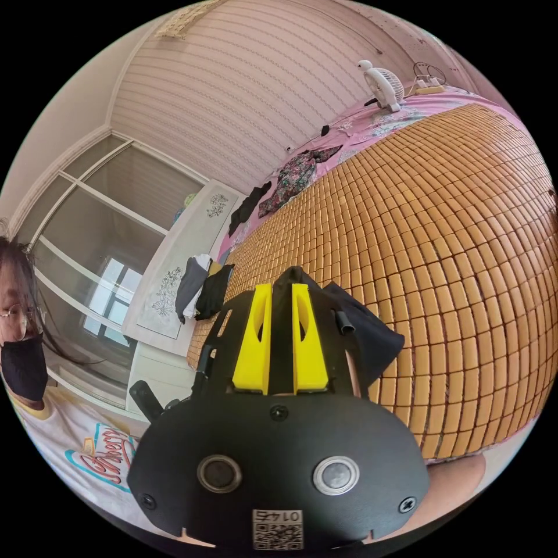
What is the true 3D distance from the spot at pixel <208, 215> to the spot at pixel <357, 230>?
It's about 1499 millimeters.

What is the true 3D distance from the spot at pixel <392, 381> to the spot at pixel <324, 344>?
It's about 186 millimeters.

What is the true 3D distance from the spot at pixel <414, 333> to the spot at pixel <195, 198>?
It's about 1847 millimeters.

